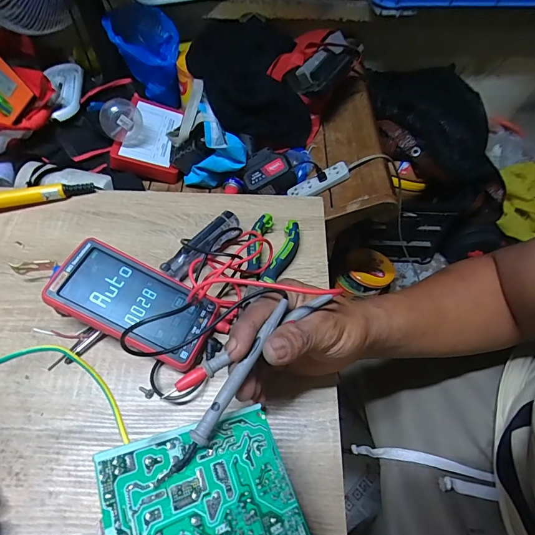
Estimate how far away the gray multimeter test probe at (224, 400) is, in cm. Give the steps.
Opposite edges: (286, 298), (159, 484)
Real size ≈ 14.9 cm
Apparent size = √((286 − 159)² + (484 − 298)²) = 225 px
Focal length ≈ 370 px
Distance from the camera = focal length × real size ÷ apparent size = 370 × 14.9 ÷ 225 = 24.5 cm
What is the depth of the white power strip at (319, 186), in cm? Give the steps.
Opposite edges: (289, 196), (347, 165)
Real size ≈ 15.6 cm
Apparent size = √((347 − 289)² + (196 − 165)²) = 66 px
Distance from the camera = focal length × real size ÷ apparent size = 370 × 15.6 ÷ 66 = 87.5 cm
